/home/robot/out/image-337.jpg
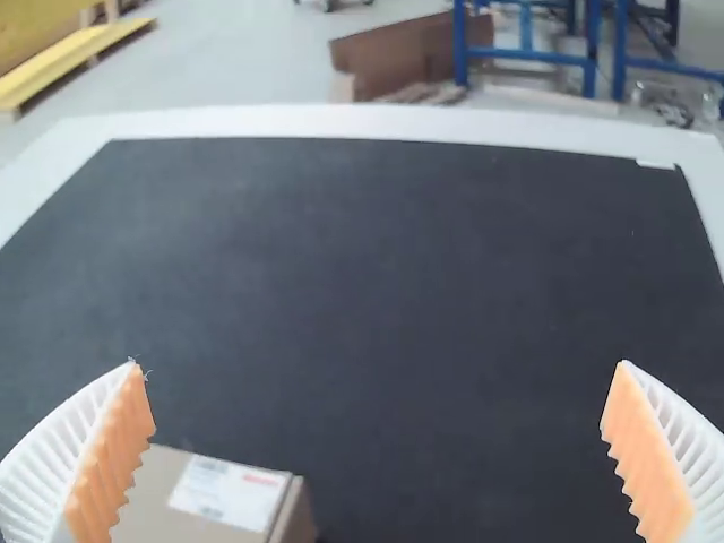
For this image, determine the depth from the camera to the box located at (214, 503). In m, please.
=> 0.357 meters
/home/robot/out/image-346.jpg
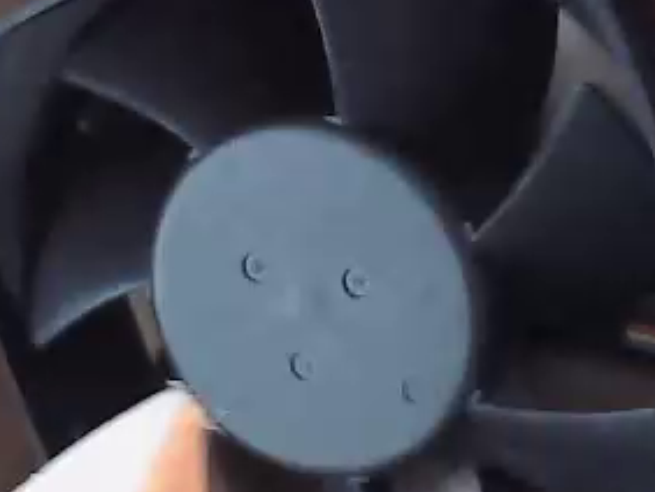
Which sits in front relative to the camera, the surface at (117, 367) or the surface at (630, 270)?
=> The surface at (630, 270)
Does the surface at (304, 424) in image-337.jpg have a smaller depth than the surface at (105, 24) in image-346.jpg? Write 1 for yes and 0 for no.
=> 0
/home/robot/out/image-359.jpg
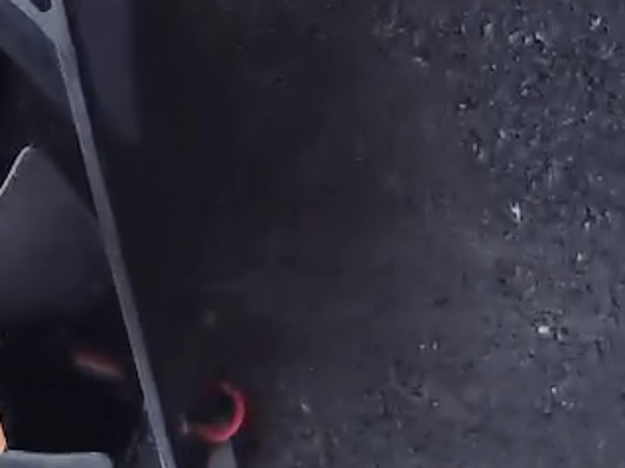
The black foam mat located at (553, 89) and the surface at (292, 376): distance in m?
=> 0.052 meters
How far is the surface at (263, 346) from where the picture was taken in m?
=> 0.147 meters
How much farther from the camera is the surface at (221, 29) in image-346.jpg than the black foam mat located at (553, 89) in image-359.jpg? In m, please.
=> 0.036 meters
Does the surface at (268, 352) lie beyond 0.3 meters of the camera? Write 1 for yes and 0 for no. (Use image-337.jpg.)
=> 1
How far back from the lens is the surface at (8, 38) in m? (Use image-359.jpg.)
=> 0.106 meters
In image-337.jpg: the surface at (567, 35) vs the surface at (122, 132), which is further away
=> The surface at (567, 35)
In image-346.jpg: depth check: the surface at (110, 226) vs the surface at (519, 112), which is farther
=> The surface at (110, 226)
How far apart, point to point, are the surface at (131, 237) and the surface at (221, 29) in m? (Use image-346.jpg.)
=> 0.035 meters
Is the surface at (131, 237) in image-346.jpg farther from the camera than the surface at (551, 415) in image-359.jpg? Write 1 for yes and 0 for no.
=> 1
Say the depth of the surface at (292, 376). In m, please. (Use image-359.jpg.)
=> 0.149 meters
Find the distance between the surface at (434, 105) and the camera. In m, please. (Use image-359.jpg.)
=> 0.135 meters
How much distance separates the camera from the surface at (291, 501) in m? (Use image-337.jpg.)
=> 0.361 meters
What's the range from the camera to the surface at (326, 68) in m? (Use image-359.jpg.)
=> 0.134 meters
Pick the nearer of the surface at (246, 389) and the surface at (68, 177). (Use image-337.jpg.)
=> The surface at (246, 389)
